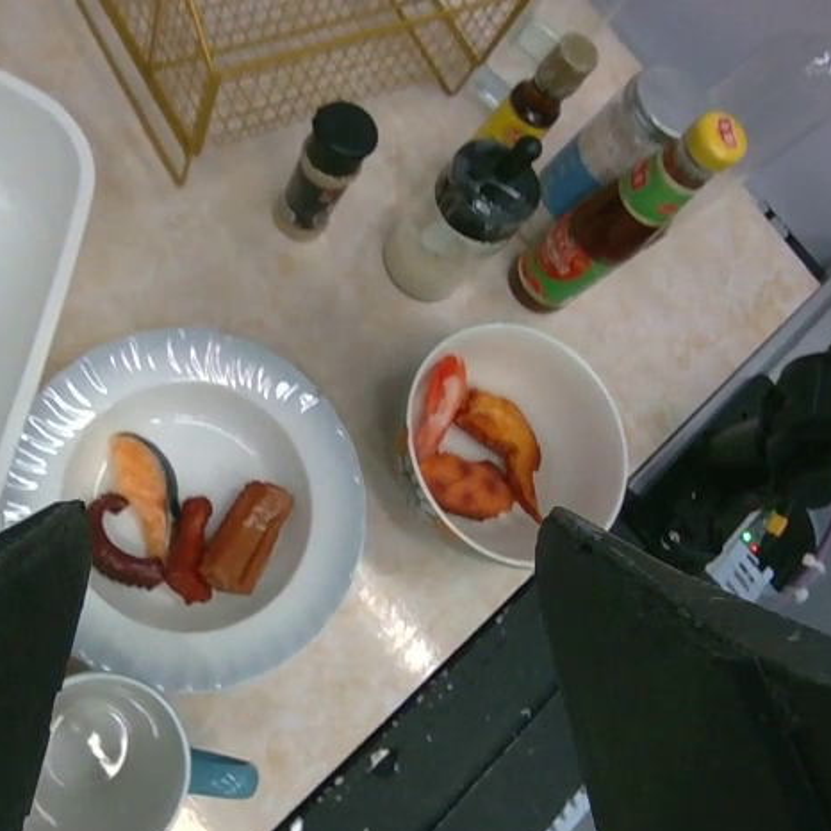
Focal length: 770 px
1. Does a leftward nudge carry the white plate at (189, 387) toward the centre or away from the centre of the image?
away from the centre
2. Would shoving the white plate at (189, 387) leftward bring it closer to the middle of the picture?
no
3. Which direction, left or right, do you sweep the blue-handled mug at (122, 771) to get it closer to the gripper, as the camera sees it?
right
